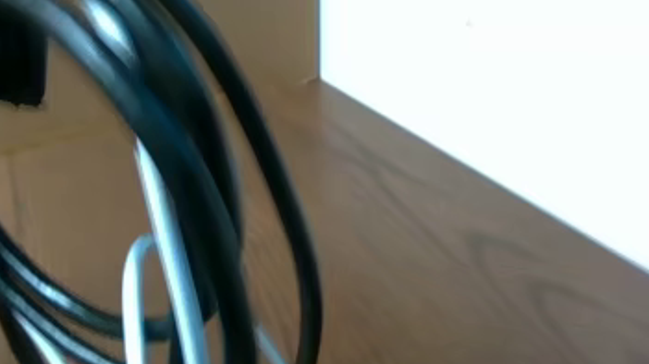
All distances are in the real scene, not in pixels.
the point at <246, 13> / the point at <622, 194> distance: 61 cm
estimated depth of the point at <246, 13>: 97 cm
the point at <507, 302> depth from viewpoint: 57 cm
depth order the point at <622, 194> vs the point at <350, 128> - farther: the point at <350, 128>
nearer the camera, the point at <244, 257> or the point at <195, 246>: the point at <195, 246>
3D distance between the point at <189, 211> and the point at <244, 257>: 55 cm
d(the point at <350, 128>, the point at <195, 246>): 82 cm
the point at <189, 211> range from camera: 8 cm
